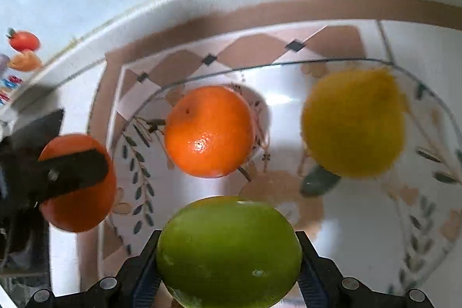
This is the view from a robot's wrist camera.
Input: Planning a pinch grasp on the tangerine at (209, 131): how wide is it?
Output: About 2.3 in.
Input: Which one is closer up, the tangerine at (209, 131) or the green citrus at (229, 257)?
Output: The green citrus.
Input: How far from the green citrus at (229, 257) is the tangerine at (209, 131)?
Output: About 3.1 in.
